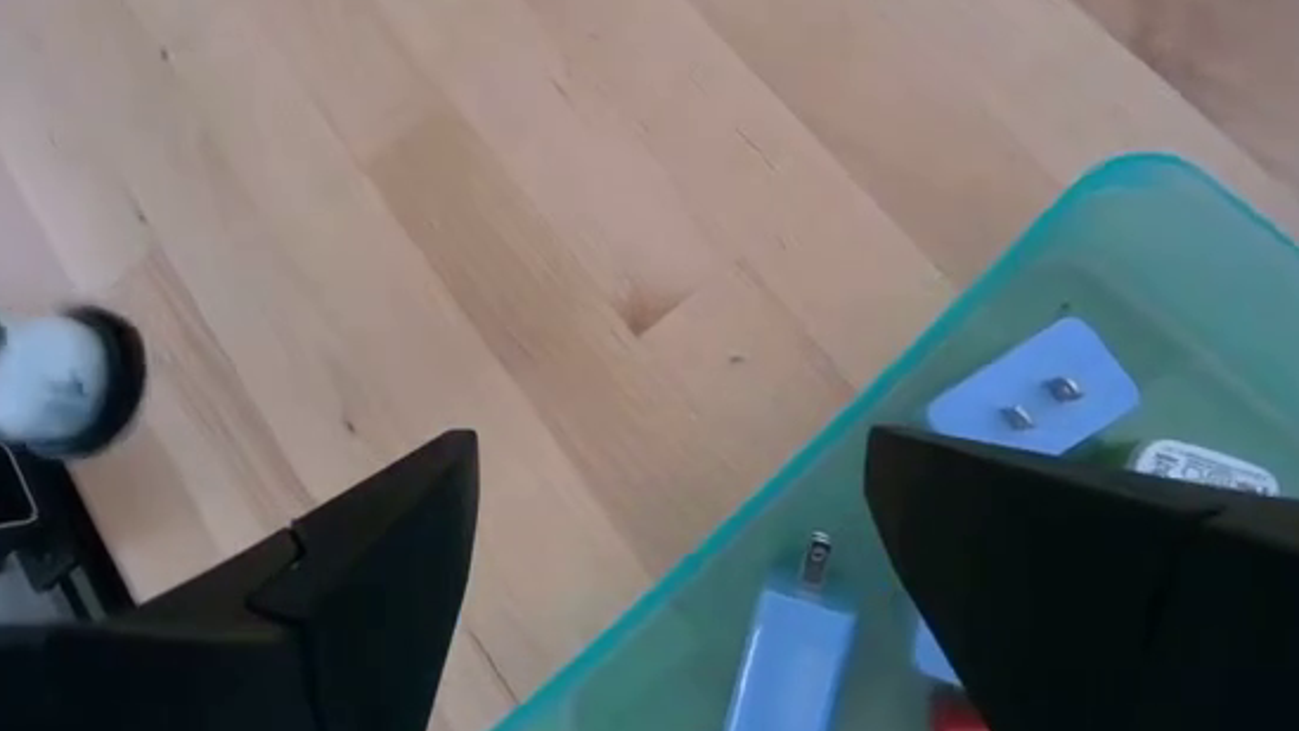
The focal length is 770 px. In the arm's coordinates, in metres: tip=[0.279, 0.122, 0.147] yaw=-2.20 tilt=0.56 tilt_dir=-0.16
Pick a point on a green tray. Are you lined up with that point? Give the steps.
Green tray: pixel (1231, 322)
Spot straight below the gripper: (772, 450)
Offset right in the picture ≈ 0.141 m
Offset up in the picture ≈ 0.039 m
Picture right, in the arm's axes = (cos(yaw), sin(yaw)) = (cos(-2.20), sin(-2.20)) = (-0.589, -0.808)
Picture up, in the arm's axes = (-sin(yaw), cos(yaw)) = (0.808, -0.589)
Move = offset right * picture right + offset up * picture up = 0.141 * (-0.589, -0.808) + 0.039 * (0.808, -0.589) = (-0.052, -0.137) m
Goal = tip + move = (0.279, 0.122) + (-0.052, -0.137) = (0.227, -0.015) m
Length of the move = sqrt((-0.052)^2 + (-0.137)^2) = 0.147 m
Lined up (within 0.02 m)? 0.147 >= 0.02, so no
